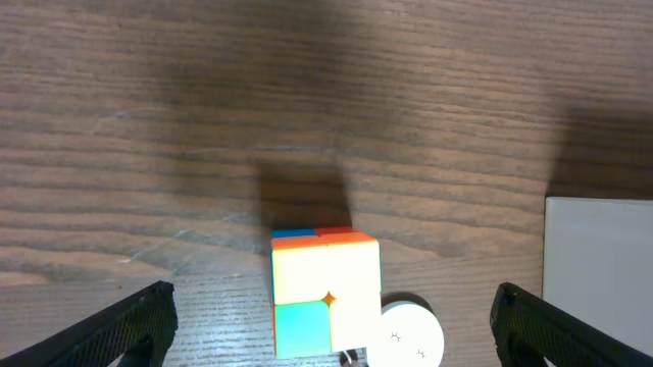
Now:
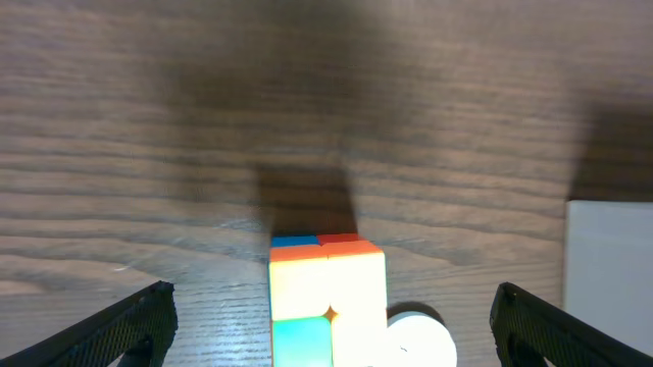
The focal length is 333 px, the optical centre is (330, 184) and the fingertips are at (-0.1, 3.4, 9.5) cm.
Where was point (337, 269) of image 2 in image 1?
[335, 257]
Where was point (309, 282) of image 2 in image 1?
[309, 268]
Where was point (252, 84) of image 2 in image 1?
[252, 84]
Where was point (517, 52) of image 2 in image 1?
[500, 58]
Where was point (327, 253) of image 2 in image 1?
[325, 242]
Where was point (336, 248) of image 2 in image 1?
[333, 238]
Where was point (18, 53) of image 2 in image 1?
[29, 52]
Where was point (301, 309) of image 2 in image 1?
[302, 294]
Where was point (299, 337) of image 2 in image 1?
[300, 320]
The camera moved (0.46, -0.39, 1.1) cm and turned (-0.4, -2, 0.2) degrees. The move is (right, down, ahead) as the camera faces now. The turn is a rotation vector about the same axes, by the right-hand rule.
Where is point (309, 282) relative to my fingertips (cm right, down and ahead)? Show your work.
In image 1: (309, 268)
Lens distortion: small
Corrected for the turn = (309, 268) rotated by (0.4, 2, -0.2) degrees = (321, 265)
Disparity in y = 265 - 282 = -17 px
Pixels from centre = 265 - 184 = 81 px
Depth = (focal length * move down - pixels from centre * move ahead) / disparity = (333 * (-0.39) - 81 * 1.1) / (-17) = (-129.87 - 89.1) / (-17) = -218.97 / (-17) = 12.9 cm
Right of the camera = (x - centre x) * depth / focal length = (309 - 330) * 12.9 / 333 = -0.8 cm
Down from the camera = (y - centre y) * depth / focal length = (282 - 184) * 12.9 / 333 = 3.8 cm
From the fingertips = (right, down, depth) - fingertips = (-0.8, 3.8, 12.9) - (-0.1, 3.4, 9.5) = (-0.7, 0.4, 3.4) cm
Would closing now pinch that exact spot? no
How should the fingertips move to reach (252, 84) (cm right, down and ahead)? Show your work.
In image 1: (252, 84)
Lens distortion: small
Corrected for the turn = (252, 84) rotated by (0.4, 2, -0.2) degrees = (264, 82)
Disparity in x = 264 - 252 = 12 px
Pixels from centre = 264 - 330 = -66 px
Depth = (focal length * move right - pixels from centre * move ahead) / disparity = (333 * 0.46 - (-66) * 1.1) / 12 = (153.18 - (-72.6)) / 12 = 225.78 / 12 = 18.8 cm
Right of the camera = (x - centre x) * depth / focal length = (252 - 330) * 18.8 / 333 = -4.4 cm
Down from the camera = (y - centre y) * depth / focal length = (84 - 184) * 18.8 / 333 = -5.6 cm
From the fingertips = (right, down, depth) - fingertips = (-4.4, -5.6, 18.8) - (-0.1, 3.4, 9.5) = (-4.3, -9.0, 9.3) cm
Would closing now pinch that exact spot? no
